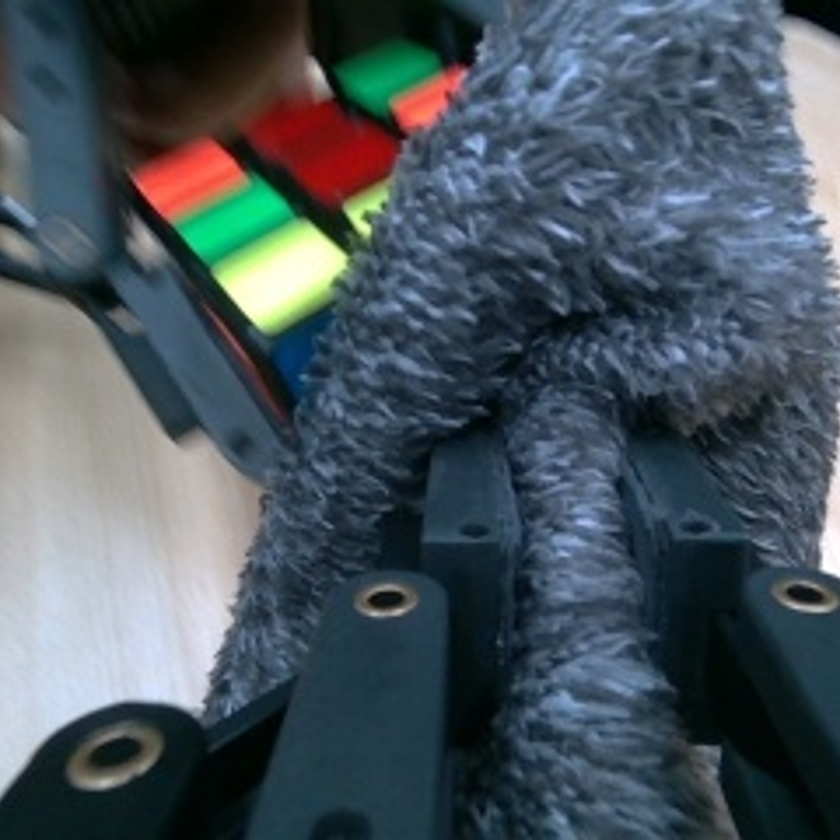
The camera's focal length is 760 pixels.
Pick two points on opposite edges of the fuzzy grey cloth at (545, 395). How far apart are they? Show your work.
Real span ≈ 6.8 cm
Endpoints: (329, 328), (827, 483)
Span in pixels = √((827 - 329)² + (483 - 328)²) = 522 px
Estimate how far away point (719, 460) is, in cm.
9.7
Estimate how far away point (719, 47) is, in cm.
8.6
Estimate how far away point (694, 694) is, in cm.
7.7
